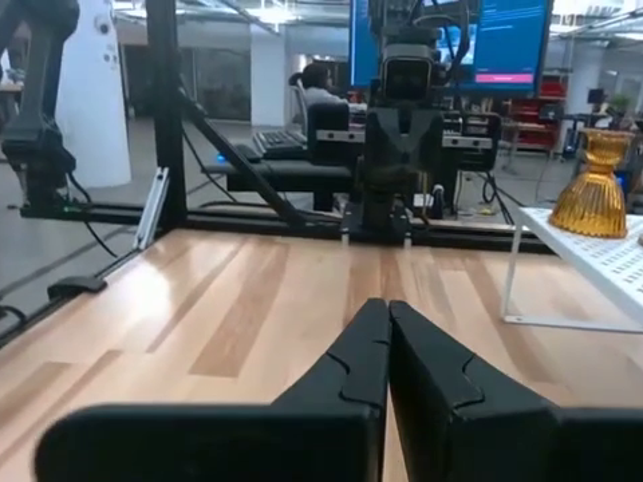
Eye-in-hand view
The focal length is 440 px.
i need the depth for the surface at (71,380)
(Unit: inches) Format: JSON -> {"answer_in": 14.7}
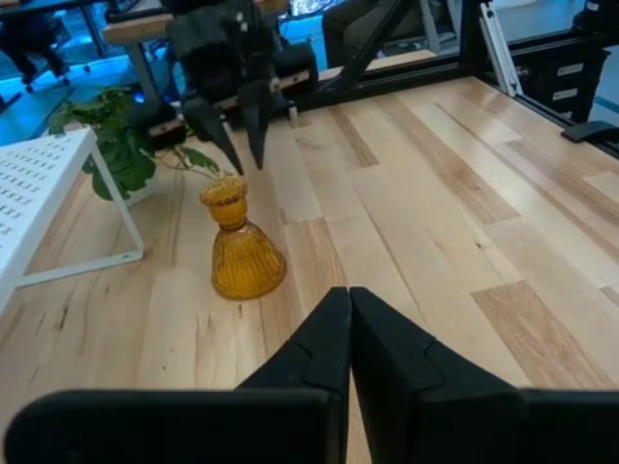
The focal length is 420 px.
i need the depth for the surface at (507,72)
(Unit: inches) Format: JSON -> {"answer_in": 24.9}
